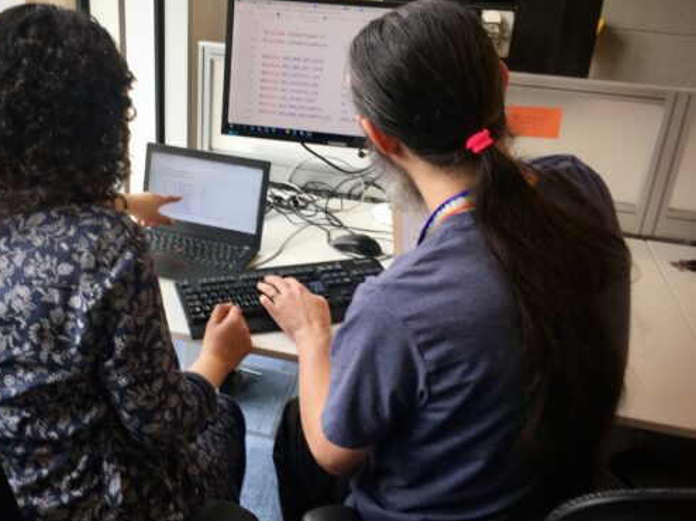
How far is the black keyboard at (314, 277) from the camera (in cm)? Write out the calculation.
Opposite edges: (178, 298), (382, 269)
True span ≈ 39.3 cm
Apparent span = √((382 - 178)² + (298 - 269)²) = 206 px
Focal length ≈ 680 px
Distance = focal length · true span / apparent span = 680 · 39.3 / 206 = 129.7 cm
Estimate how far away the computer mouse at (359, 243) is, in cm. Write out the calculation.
Opposite edges: (329, 241), (382, 251)
True span ≈ 12.2 cm
Apparent span = √((382 - 329)² + (251 - 241)²) = 54 px
Distance = focal length · true span / apparent span = 680 · 12.2 / 54 = 153.6 cm
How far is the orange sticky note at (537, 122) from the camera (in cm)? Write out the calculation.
Opposite edges: (507, 119), (561, 122)
True span ≈ 13.1 cm
Apparent span = √((561 - 507)² + (122 - 119)²) = 54 px
Distance = focal length · true span / apparent span = 680 · 13.1 / 54 = 165.0 cm
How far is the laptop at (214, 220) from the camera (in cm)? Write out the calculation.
Opposite edges: (188, 148), (188, 280)
True span ≈ 29.1 cm
Apparent span = 280 - 148 = 132 px
Distance = focal length · true span / apparent span = 680 · 29.1 / 132 = 149.9 cm
